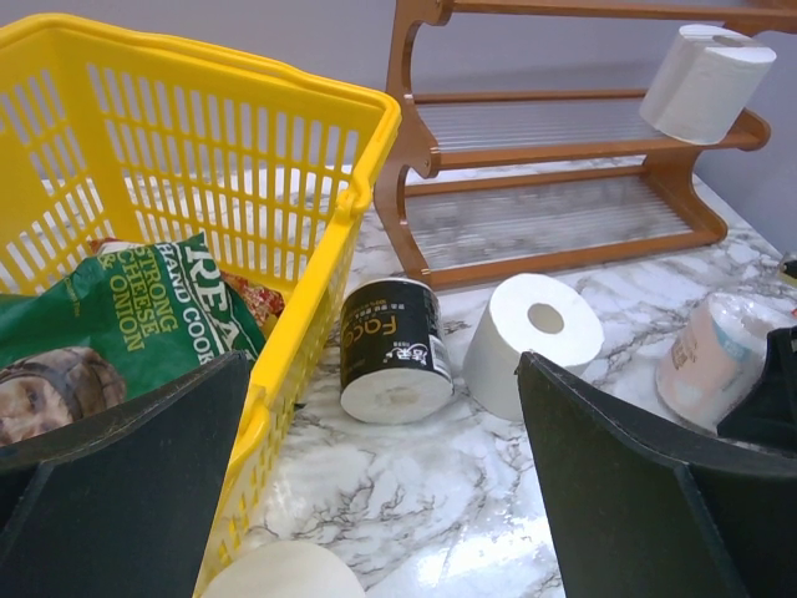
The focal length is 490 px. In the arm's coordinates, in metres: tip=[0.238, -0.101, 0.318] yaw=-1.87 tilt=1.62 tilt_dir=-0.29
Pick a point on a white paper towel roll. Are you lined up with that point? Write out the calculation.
White paper towel roll: pixel (536, 312)
Where the gripper would land, going straight down: (343, 559)
Gap right in the picture ≈ 0.166 m
Gap up in the picture ≈ 0.224 m
Picture right, in the arm's axes = (cos(yaw), sin(yaw)) = (cos(-1.87), sin(-1.87)) = (-0.295, -0.956)
Picture up, in the arm's axes = (-sin(yaw), cos(yaw)) = (0.956, -0.295)
Move = gap right × picture right + gap up × picture up = 0.166 × (-0.295, -0.956) + 0.224 × (0.956, -0.295) = (0.165, -0.225) m
Goal = tip + move = (0.238, -0.101) + (0.165, -0.225) = (0.403, -0.326) m
Length of the move = √(0.165² + (-0.225)²) = 0.279 m
Lined up (within 0.02 m)? 0.279 ≥ 0.02, so no
